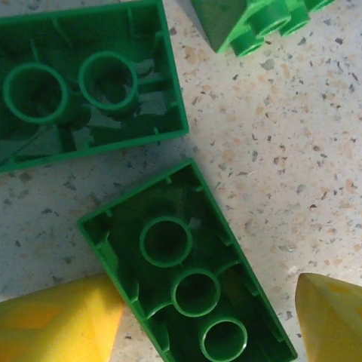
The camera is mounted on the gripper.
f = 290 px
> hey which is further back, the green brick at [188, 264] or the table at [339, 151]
the table
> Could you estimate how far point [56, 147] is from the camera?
89 mm
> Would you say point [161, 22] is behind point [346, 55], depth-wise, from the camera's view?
no
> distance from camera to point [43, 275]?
93 mm
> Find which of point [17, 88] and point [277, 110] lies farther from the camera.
point [277, 110]
